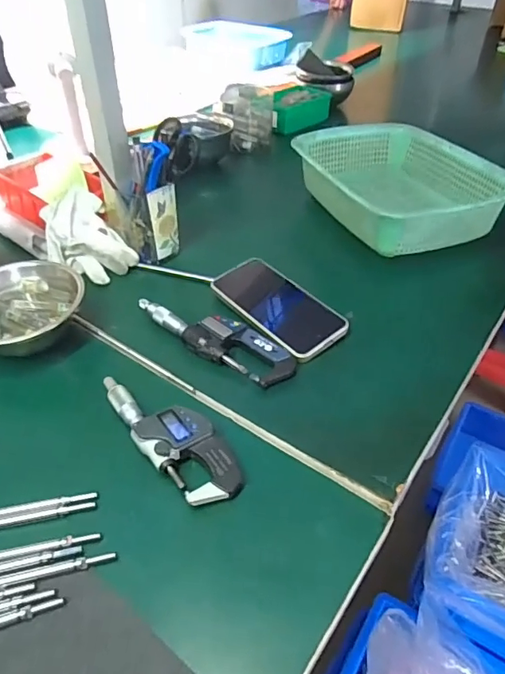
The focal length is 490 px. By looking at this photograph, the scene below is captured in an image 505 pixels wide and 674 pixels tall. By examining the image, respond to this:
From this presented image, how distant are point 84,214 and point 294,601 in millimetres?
487

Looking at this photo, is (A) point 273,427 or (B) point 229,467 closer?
(B) point 229,467

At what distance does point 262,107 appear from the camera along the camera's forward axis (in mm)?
861

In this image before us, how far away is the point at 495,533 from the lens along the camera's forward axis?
0.87m

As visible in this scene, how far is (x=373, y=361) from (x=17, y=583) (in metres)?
0.35

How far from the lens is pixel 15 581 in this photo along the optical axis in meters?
0.33

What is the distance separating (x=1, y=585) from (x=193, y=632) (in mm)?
132

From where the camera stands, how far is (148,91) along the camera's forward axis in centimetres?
119.4

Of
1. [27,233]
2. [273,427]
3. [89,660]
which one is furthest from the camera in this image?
[27,233]

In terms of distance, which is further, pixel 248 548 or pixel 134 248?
pixel 134 248

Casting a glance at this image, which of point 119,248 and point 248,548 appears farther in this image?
point 119,248

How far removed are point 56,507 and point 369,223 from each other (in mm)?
450

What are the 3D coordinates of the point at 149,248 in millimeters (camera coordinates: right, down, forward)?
(-127, -109, 602)

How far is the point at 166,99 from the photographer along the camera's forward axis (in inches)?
46.65

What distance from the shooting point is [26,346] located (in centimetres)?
49.6

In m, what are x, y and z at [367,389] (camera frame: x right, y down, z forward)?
(0.110, 0.050, 0.465)

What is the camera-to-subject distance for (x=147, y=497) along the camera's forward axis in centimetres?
37.2

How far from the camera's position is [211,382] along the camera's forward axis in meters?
0.47

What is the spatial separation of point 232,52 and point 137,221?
936 mm

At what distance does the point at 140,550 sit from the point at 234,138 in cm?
73.7

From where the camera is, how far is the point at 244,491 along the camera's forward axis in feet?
1.23

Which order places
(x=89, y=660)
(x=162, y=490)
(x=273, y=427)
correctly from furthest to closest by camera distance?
(x=273, y=427)
(x=162, y=490)
(x=89, y=660)

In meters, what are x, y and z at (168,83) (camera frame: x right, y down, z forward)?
(-0.210, -0.633, 1.218)
